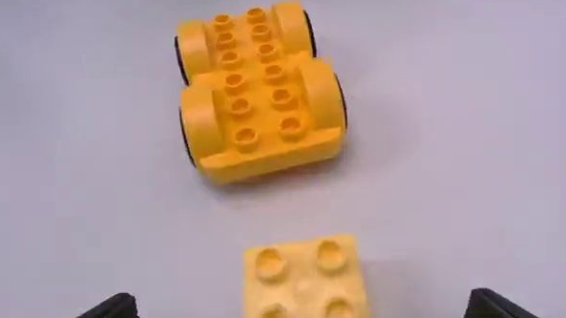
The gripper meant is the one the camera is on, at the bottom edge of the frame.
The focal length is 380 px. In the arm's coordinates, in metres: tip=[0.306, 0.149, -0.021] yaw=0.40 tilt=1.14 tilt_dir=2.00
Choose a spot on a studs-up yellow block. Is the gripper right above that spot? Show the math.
Studs-up yellow block: at (309, 315)
Spot straight below the gripper: (304, 315)
Offset right in the image ≈ 0.001 m
Offset up in the image ≈ 0.001 m
Image right, in the arm's axes = (cos(yaw), sin(yaw)) = (cos(0.40), sin(0.40)) = (0.921, 0.389)
Image up, in the arm's axes = (-sin(yaw), cos(yaw)) = (-0.389, 0.921)
Move = offset right × image right + offset up × image up = 0.001 × (0.921, 0.389) + 0.001 × (-0.389, 0.921) = (0.001, 0.001) m
Target = tip + move = (0.306, 0.149) + (0.001, 0.001) = (0.307, 0.150) m
Length of the move = √(0.001² + 0.001²) = 0.001 m
Lined up (within 0.02 m)? 0.001 < 0.02, so yes
